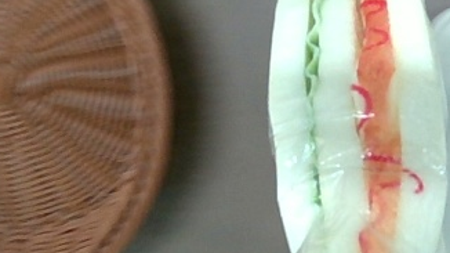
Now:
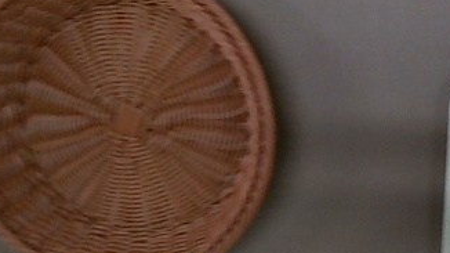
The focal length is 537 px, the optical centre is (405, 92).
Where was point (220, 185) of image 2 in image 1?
[117, 168]
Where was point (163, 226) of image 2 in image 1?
[48, 220]
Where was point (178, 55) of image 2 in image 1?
out of view
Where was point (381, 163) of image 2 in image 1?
hidden
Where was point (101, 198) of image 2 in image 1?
out of view
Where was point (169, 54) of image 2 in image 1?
out of view
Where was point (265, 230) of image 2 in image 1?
[182, 225]
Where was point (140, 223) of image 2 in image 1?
[18, 217]
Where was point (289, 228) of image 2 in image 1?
[212, 223]
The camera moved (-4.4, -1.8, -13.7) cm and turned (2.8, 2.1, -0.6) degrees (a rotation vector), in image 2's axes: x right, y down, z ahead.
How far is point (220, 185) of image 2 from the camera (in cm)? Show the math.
Match in image 1: (117, 168)
Lens distortion: small
Without the rotation = (117, 168) rotated by (-2.8, -2.1, 0.6) degrees = (88, 194)
Disparity in x = 88 - 220 = -132 px
Pixels from centre = 88 - 405 = -317 px
Depth = (focal length * move right - pixels from centre * move ahead) / disparity = (537 * (-4.4) - (-317) * (-13.7)) / (-132) = (-2362.8 - 4342.9) / (-132) = -6705.7 / (-132) = 50.8 cm
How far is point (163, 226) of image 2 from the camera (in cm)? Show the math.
Match in image 1: (48, 220)
Lens distortion: small
Without the rotation = (48, 220) rotated by (-2.8, -2.1, 0.6) degrees = (12, 248)
Disparity in x = 12 - 163 = -151 px
Pixels from centre = 12 - 405 = -393 px
Depth = (focal length * move right - pixels from centre * move ahead) / disparity = (537 * (-4.4) - (-393) * (-13.7)) / (-151) = (-2362.8 - 5384.1) / (-151) = -7746.9 / (-151) = 51.3 cm
